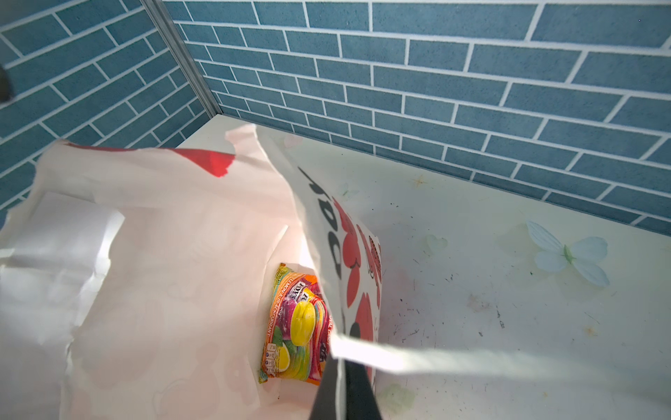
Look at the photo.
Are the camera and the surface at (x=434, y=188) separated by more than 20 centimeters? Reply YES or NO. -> YES.
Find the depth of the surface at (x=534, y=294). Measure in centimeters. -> 33.5 centimeters.
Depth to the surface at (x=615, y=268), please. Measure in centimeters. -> 33.9 centimeters.
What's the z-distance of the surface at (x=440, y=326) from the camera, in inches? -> 12.9 inches.
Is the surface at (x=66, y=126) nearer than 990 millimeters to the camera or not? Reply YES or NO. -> YES.
